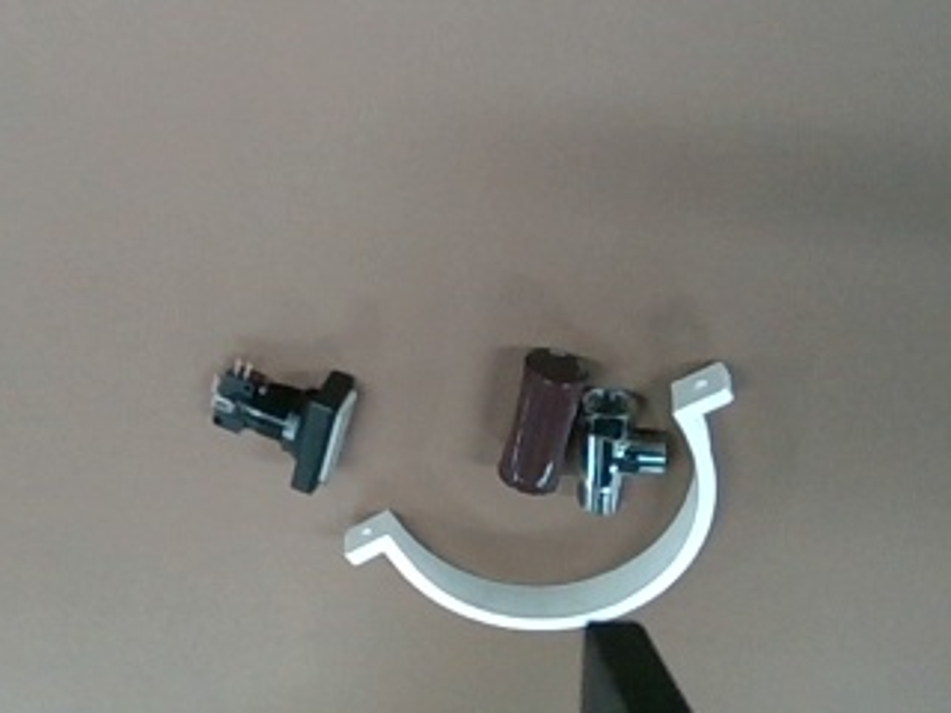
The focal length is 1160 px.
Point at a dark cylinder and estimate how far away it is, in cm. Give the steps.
Position in the image: (554, 372)
Edge pixels: (525, 492), (562, 351)
Size in pixels = sqrt((562 - 525)**2 + (492 - 351)**2) = 146 px
Physical size ~ 6.6 cm
Distance = focal length * physical size / size in pixels = 1160 * 6.6 / 146 = 52.4 cm
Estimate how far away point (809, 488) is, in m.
0.532
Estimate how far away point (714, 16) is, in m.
0.455
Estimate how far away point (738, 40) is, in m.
0.457
